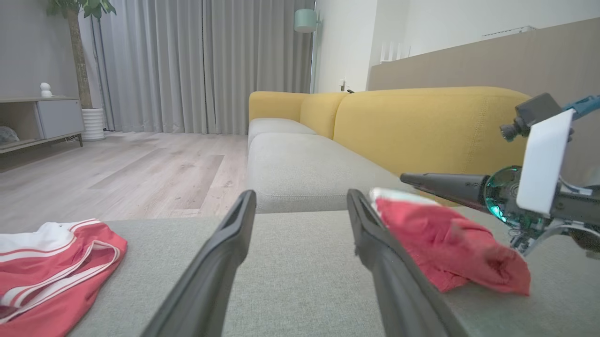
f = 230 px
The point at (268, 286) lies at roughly 0.26 metres from the camera.
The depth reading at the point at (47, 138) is 1.85 metres.
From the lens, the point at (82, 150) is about 2.17 metres away.
